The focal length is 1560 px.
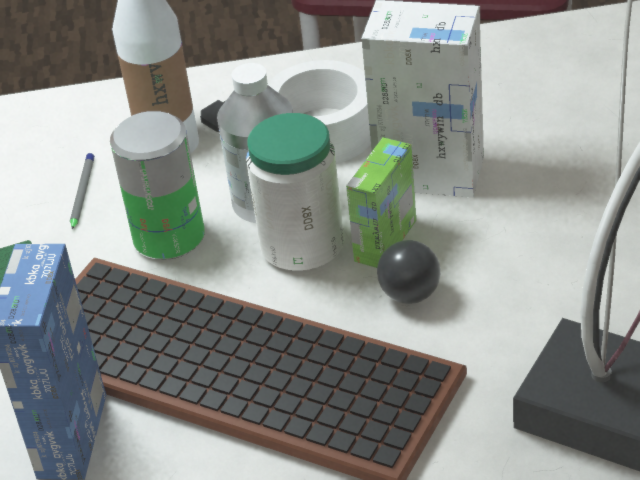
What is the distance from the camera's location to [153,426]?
4.081ft

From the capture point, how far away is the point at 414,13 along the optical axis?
1347 mm

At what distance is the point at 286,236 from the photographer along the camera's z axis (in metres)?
1.332

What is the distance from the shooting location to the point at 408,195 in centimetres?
136.7

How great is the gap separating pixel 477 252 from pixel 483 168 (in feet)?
0.380

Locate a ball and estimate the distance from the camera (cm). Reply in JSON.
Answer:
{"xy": [408, 271], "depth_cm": 128.5}

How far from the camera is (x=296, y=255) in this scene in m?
1.345

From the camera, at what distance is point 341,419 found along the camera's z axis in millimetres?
1211

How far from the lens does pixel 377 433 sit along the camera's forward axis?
119.4cm

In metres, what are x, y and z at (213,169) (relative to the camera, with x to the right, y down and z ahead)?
(-0.101, -0.067, 1.483)

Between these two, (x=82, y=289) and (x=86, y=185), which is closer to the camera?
(x=82, y=289)

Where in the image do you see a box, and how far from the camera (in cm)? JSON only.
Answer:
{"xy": [381, 201], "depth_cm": 131.5}

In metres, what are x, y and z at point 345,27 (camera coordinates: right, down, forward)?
(0.053, -0.438, 3.213)

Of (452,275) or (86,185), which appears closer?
(452,275)

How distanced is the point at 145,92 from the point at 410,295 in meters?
0.335

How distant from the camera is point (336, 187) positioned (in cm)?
133.1

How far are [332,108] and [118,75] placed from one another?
168.8 cm

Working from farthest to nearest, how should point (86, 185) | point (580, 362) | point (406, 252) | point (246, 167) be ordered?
1. point (86, 185)
2. point (246, 167)
3. point (406, 252)
4. point (580, 362)

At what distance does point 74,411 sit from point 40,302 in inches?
4.28
